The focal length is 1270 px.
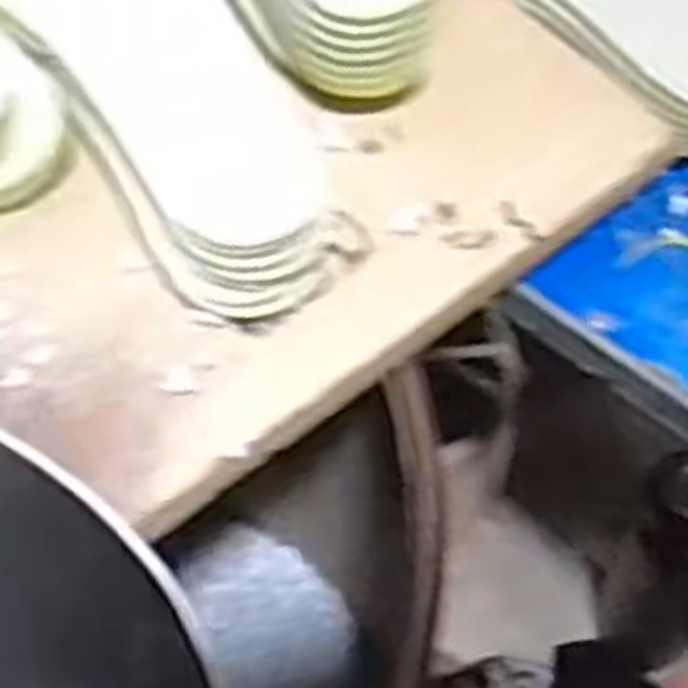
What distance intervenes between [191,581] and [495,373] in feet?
0.995

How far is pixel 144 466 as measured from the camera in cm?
49.4

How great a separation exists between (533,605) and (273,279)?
725mm

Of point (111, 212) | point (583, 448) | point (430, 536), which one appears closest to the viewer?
point (430, 536)

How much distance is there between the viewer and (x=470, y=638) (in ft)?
3.946

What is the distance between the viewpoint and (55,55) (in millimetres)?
572

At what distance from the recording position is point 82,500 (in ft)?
1.525

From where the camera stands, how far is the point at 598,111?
0.597 metres

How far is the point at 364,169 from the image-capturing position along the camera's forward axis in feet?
1.919

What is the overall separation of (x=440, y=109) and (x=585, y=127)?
6.9 cm

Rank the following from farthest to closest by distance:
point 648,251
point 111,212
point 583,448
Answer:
point 583,448, point 648,251, point 111,212

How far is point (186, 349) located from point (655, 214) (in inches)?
10.05

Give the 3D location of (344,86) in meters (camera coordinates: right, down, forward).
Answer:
(0.000, -0.117, 0.575)

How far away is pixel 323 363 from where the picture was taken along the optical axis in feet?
1.706

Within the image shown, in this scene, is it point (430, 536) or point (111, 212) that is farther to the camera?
point (111, 212)

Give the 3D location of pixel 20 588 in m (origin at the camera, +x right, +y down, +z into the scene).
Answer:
(-0.116, 0.088, 0.472)

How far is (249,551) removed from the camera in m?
0.997

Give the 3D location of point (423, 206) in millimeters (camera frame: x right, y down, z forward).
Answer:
(36, -62, 572)

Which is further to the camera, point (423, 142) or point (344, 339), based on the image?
point (423, 142)

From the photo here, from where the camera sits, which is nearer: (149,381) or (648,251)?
(149,381)

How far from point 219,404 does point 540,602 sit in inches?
28.74

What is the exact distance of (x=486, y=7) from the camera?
2.070ft

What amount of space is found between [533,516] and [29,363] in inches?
27.84
